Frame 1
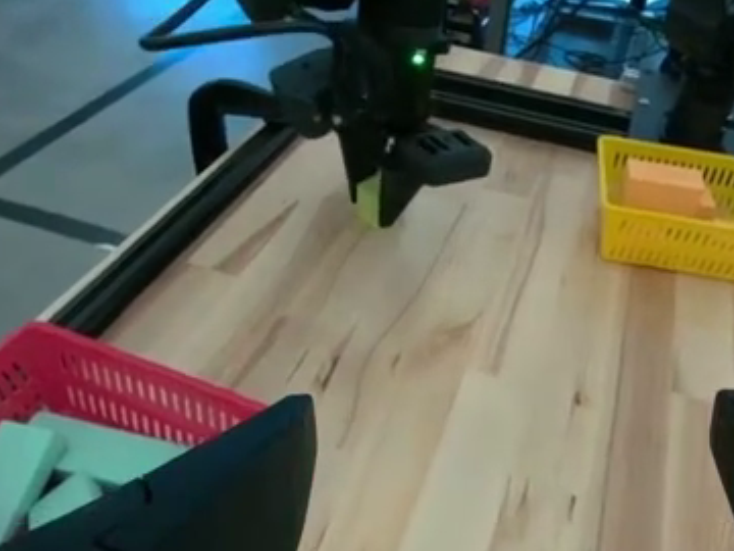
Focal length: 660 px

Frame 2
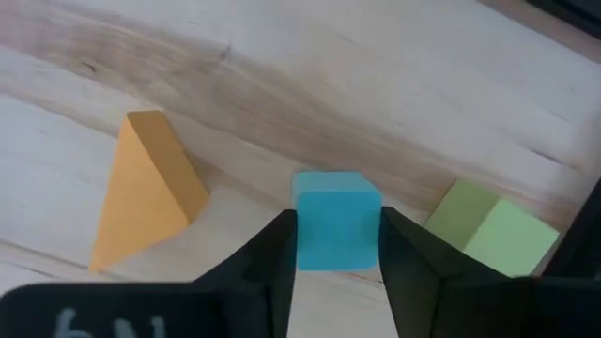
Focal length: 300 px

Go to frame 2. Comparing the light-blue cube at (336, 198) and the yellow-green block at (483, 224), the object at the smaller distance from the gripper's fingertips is the light-blue cube.
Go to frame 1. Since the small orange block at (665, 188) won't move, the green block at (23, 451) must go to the right in the image to meet it.
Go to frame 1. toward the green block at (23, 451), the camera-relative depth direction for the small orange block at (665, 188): closer
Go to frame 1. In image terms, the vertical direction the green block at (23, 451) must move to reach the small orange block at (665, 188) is up.
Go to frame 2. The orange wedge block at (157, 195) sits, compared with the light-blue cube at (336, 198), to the left in the photo.
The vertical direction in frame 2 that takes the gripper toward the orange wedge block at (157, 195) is up.
